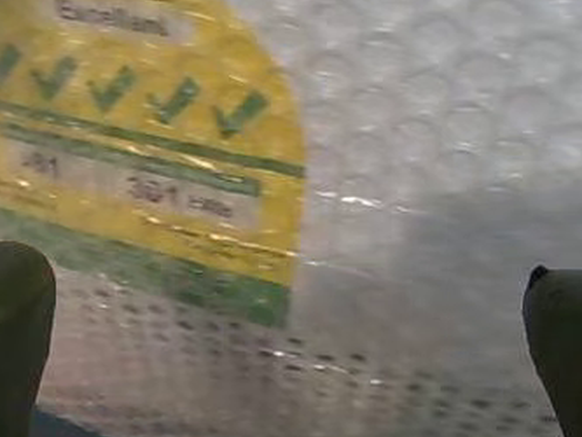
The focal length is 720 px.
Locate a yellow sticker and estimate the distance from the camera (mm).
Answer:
(137,124), 150 mm

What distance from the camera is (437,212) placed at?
134mm

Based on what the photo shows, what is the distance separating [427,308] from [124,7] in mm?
86

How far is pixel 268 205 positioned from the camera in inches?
6.00

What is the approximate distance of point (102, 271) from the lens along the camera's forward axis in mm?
183

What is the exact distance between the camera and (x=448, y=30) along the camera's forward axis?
0.381 feet

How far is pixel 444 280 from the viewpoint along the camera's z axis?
0.472 ft

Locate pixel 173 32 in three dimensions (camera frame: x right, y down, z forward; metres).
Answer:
(-0.022, -0.035, 0.135)

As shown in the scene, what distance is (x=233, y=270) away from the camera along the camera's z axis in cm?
16.8

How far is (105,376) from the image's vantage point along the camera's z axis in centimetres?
21.5

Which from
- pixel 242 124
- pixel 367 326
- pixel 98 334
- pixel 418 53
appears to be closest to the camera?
pixel 418 53

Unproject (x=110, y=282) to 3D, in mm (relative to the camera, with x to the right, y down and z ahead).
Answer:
(-47, 17, 184)

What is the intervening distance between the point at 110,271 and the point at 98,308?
1.7 centimetres

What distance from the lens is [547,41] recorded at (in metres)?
0.114

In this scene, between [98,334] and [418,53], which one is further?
[98,334]

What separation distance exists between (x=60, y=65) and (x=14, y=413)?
0.087m

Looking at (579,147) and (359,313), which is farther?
(359,313)
